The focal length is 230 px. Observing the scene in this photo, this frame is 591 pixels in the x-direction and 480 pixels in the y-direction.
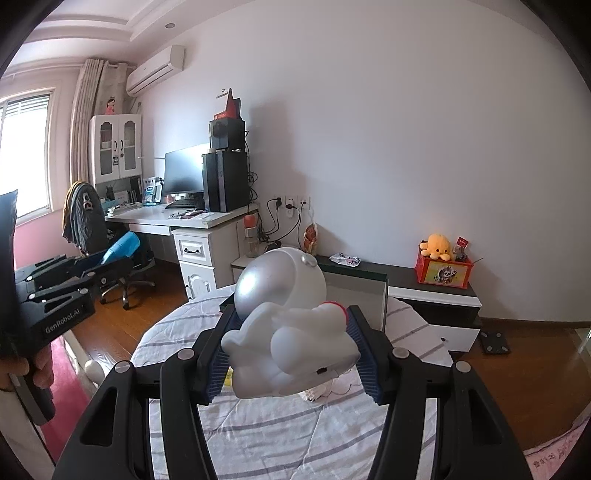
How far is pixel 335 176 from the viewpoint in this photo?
131.8 cm

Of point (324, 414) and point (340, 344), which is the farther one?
point (324, 414)

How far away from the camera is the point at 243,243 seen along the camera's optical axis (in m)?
1.40

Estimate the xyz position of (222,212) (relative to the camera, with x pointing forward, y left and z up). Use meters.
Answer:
(1.303, 0.407, 0.240)

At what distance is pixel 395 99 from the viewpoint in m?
1.01

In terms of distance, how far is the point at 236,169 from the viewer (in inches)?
51.60

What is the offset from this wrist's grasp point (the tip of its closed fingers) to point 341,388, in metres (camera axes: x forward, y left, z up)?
(0.147, -0.071, -0.154)

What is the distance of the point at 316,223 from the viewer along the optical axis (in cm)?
146.7

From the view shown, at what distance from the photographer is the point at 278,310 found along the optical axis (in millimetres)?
84

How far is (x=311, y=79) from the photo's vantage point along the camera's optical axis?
1.14 metres

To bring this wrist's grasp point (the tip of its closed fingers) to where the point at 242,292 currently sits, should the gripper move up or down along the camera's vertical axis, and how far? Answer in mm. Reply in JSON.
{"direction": "up", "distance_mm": 18}

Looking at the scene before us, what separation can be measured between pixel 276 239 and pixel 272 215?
0.561ft

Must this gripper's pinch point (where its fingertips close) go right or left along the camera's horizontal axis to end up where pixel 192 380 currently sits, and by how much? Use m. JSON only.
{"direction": "left", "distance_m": 0.036}

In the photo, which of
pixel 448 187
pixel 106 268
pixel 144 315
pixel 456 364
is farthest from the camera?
pixel 144 315

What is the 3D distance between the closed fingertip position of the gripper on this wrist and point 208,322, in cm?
34.1

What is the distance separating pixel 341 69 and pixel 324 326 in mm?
1546

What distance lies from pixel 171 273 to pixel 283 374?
7.800ft

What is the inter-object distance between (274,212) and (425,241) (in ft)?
3.28

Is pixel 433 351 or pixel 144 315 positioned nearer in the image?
pixel 433 351

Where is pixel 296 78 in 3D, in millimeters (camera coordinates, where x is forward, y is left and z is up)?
(1166, -38, 1138)

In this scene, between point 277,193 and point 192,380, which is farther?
point 277,193

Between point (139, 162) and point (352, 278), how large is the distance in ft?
8.10

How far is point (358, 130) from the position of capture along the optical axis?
117.1 centimetres

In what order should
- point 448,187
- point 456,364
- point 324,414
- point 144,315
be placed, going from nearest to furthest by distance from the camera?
1. point 456,364
2. point 324,414
3. point 448,187
4. point 144,315

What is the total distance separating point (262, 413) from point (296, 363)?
23.8 cm

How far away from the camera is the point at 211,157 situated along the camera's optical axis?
3.911 ft

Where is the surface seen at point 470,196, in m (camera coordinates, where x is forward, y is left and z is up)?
(1.031, -1.082, 0.344)
